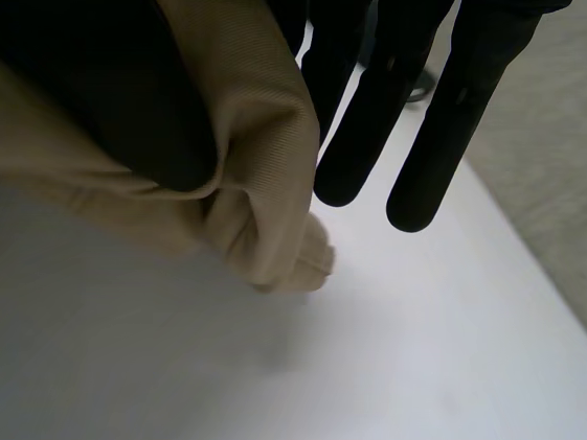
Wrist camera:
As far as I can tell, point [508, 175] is 58.2 cm from the camera.
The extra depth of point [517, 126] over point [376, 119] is 45.1 cm.
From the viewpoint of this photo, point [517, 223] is 56.1 cm away.
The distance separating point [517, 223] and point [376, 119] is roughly 51.2 cm.
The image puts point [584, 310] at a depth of 49.1 cm.
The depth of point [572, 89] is 53.5 cm.
